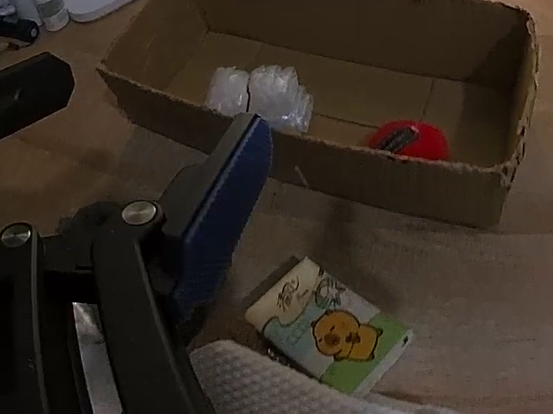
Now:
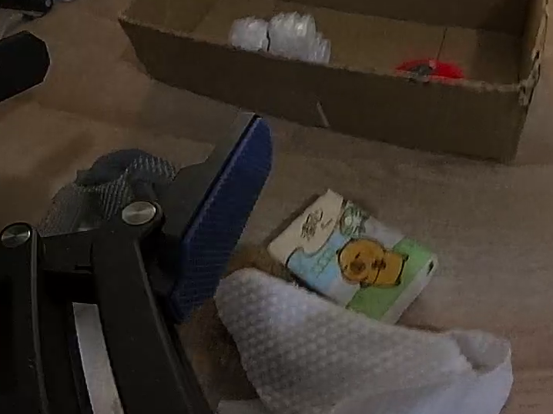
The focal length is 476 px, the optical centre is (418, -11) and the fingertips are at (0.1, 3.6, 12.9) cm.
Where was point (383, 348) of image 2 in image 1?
out of view
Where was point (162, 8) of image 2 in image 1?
[140, 56]
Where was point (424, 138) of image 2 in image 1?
[406, 204]
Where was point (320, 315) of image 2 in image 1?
[292, 388]
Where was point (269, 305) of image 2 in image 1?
[243, 375]
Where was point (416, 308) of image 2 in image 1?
[390, 377]
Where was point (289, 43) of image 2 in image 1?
[269, 99]
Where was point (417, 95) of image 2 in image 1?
[396, 166]
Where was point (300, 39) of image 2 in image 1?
[281, 95]
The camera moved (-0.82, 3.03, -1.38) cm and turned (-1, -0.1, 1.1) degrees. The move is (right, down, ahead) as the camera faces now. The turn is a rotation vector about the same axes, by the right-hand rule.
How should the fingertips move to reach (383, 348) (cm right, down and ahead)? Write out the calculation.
Same point in image 1: out of view, so can't triangulate
Depth by eye ≈ 13.9 cm
Right of the camera ≈ -1.3 cm
Down from the camera ≈ 13.3 cm
Offset = (right, down, depth) − fingertips = (-1.3, 13.3, 13.9) − (0.1, 3.6, 12.9) = (-1.4, 9.7, 1.0) cm
Between the fingers? no
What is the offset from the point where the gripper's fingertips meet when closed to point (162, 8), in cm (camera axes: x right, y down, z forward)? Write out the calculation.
Same point in image 1: (140, 56)
Lens distortion: too large to triangulate
Depth by eye ≈ 30.9 cm
Right of the camera ≈ -18.6 cm
Down from the camera ≈ 1.4 cm
Offset = (right, down, depth) − fingertips = (-18.6, 1.4, 30.9) − (0.1, 3.6, 12.9) = (-18.7, -2.2, 18.0) cm
Between the fingers? no
